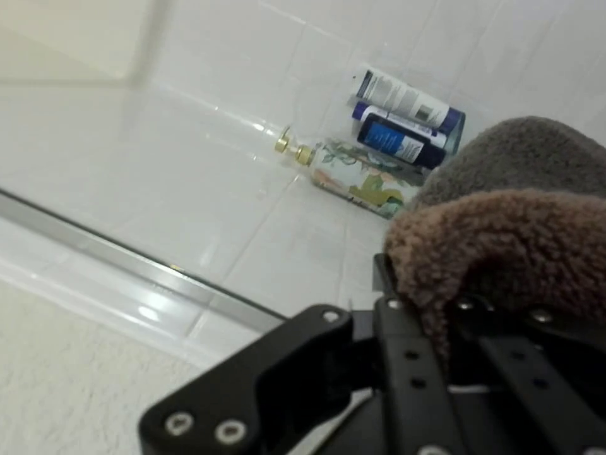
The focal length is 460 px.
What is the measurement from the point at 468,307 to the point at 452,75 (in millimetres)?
848

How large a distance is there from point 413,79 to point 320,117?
0.201 m

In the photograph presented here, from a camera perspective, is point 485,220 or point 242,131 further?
point 242,131

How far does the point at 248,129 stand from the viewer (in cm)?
99.0

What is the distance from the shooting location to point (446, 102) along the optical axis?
0.893 metres

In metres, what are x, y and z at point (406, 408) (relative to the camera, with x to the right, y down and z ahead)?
(0.018, 0.031, 0.078)

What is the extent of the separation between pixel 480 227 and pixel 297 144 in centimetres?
88.9

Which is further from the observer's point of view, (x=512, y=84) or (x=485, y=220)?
(x=512, y=84)

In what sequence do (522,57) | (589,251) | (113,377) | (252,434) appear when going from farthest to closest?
(522,57), (113,377), (589,251), (252,434)

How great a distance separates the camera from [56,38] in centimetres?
98.3

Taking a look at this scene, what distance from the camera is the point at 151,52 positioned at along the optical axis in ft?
3.240

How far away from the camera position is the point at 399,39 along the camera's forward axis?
874 millimetres

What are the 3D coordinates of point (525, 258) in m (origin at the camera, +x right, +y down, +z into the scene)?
(0.060, 0.008, 0.123)

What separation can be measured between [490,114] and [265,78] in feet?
1.491

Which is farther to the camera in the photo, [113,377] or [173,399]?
[113,377]

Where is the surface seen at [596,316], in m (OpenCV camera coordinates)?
(0.078, 0.024, 0.120)

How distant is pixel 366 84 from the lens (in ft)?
2.909

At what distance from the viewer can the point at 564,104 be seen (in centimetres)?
84.7

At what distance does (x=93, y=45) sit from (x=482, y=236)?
105.2 centimetres

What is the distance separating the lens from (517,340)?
0.101 m

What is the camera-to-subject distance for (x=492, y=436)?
82 millimetres

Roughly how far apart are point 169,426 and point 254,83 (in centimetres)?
94.7

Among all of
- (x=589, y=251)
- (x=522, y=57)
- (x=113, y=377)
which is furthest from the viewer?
(x=522, y=57)
